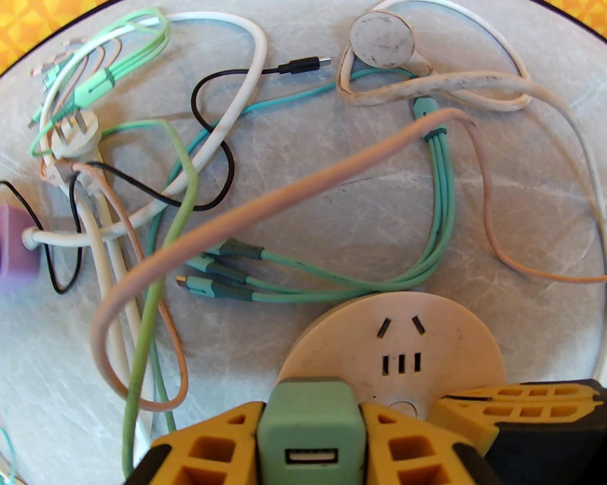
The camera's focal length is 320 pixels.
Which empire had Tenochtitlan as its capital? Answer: The Aztec Empire
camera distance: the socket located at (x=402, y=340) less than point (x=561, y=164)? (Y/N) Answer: Y
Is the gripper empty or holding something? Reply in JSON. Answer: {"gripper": "holding something"}
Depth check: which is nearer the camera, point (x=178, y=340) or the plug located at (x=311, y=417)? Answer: The plug located at (x=311, y=417)
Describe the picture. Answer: A yellow and black gripper holds a small green block with a USB port over a marbled table strewn with tangled cables and a round power socket.
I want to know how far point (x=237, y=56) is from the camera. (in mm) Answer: 162 mm
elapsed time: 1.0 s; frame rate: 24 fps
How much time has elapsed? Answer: The elapsed time is 1.0 s.
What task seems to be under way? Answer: Handling a USB charger among cables
